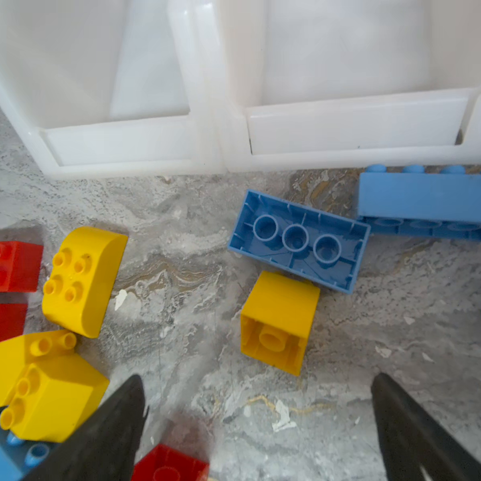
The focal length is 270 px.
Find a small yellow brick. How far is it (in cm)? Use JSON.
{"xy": [278, 322], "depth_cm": 12.1}
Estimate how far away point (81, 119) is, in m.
0.183
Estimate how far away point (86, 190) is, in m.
0.198
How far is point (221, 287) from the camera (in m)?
0.160
